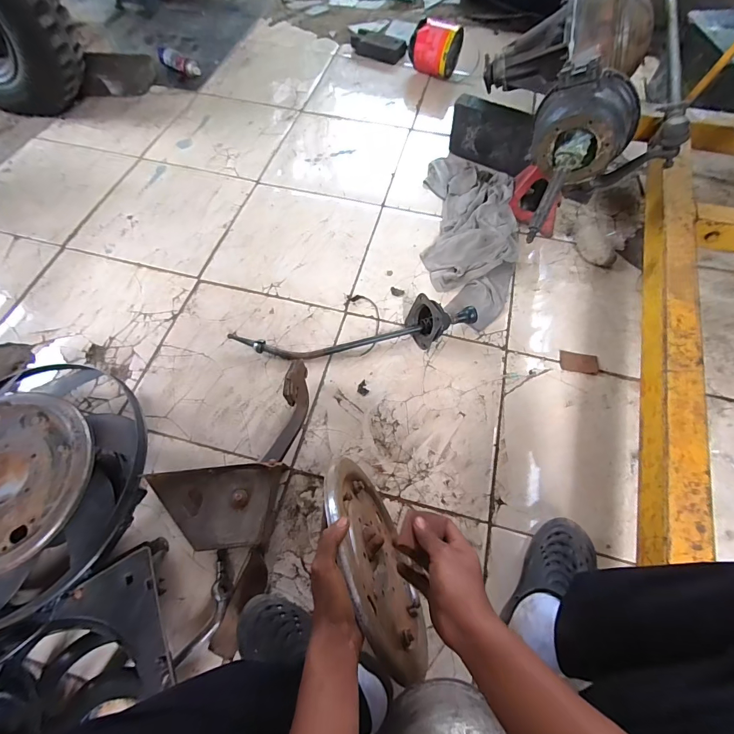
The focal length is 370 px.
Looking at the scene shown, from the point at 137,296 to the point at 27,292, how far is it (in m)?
0.250

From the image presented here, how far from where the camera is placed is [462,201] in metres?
1.034

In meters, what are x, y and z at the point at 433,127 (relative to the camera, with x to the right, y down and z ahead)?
(0.214, -0.776, 1.199)

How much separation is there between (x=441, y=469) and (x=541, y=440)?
8.73 inches

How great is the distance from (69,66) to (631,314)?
160.0cm

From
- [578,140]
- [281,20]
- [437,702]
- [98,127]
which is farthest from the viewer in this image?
[281,20]

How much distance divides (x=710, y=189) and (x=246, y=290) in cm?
132.3

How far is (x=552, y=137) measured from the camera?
72.3cm

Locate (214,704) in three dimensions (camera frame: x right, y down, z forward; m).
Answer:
(-0.148, 0.329, 0.360)

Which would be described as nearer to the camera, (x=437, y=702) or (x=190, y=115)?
(x=437, y=702)

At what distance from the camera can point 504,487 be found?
729 mm

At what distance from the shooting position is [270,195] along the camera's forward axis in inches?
41.46

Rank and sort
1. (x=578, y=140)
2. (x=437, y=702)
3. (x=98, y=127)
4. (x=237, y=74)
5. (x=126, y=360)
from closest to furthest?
1. (x=437, y=702)
2. (x=578, y=140)
3. (x=126, y=360)
4. (x=98, y=127)
5. (x=237, y=74)

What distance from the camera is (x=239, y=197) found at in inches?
41.03

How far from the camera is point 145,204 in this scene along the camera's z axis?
1.003 meters

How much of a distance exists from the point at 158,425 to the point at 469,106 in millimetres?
1124

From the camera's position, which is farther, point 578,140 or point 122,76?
point 122,76

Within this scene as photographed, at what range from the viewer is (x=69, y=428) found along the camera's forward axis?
0.631 metres

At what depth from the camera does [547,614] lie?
20.93 inches

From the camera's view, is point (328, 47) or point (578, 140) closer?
point (578, 140)

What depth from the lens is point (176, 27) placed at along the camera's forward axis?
4.326 feet

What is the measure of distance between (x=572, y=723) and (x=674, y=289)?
2.553 ft

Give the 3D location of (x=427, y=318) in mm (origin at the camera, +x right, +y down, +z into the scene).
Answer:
(141, -112, 858)
